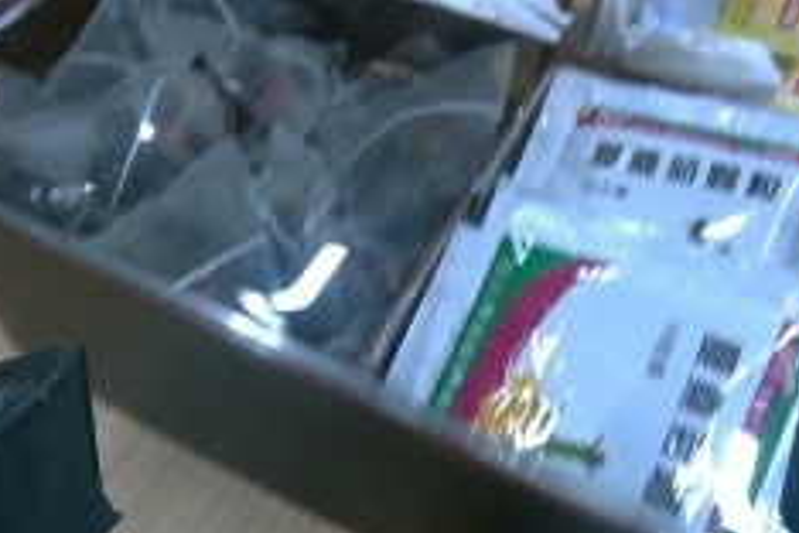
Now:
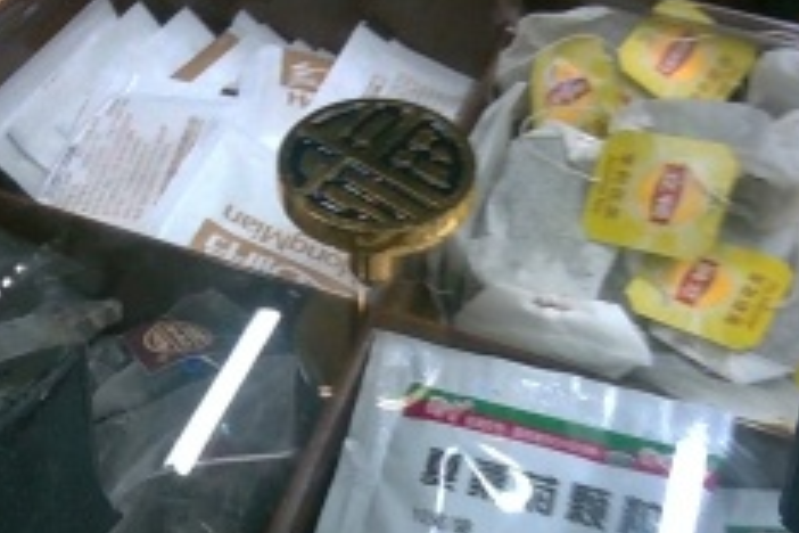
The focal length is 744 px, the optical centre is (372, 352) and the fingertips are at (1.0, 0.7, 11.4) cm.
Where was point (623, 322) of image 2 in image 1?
[761, 54]
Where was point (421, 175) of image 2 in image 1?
out of view
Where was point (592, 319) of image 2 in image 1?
[737, 52]
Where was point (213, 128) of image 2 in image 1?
out of view
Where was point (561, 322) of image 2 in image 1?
[711, 56]
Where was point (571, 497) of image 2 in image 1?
[709, 173]
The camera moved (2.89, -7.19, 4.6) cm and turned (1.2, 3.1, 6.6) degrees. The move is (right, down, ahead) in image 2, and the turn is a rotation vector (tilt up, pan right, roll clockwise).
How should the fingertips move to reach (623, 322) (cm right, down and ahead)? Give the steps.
Match in image 1: (761, 54)
Lens distortion: small
Corrected for the turn = (761, 54) rotated by (-1.2, -3.1, -6.6) degrees = (674, 40)
Shift in y = 40 - 322 = -282 px
Pixels from centre = 40 - 352 = -312 px
Depth = (focal length * move down - pixels from centre * move ahead) / shift = (744 * (-7.19) - (-312) * 4.6) / (-282) = (-5349.36 - (-1435.2)) / (-282) = -3914.16 / (-282) = 13.9 cm
Right of the camera = (x - centre x) * depth / focal length = (623 - 372) * 13.9 / 744 = 4.7 cm
Down from the camera = (y - centre y) * depth / focal length = (322 - 352) * 13.9 / 744 = -0.6 cm
From the fingertips = (right, down, depth) - fingertips = (4.7, -0.6, 13.9) - (1.0, 0.7, 11.4) = (3.7, -1.3, 2.5) cm
Between the fingers? no
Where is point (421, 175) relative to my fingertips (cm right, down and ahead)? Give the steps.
Match in image 1: out of view, so can't triangulate
Depth by eye: about 11.8 cm
Right of the camera = (x - centre x) * depth / focal length = (421 - 372) * 11.8 / 744 = 0.8 cm
Down from the camera = (y - centre y) * depth / focal length = (175 - 352) * 11.8 / 744 = -2.8 cm
From the fingertips = (right, down, depth) - fingertips = (0.8, -2.8, 11.8) - (1.0, 0.7, 11.4) = (-0.2, -3.5, 0.4) cm
Between the fingers? no
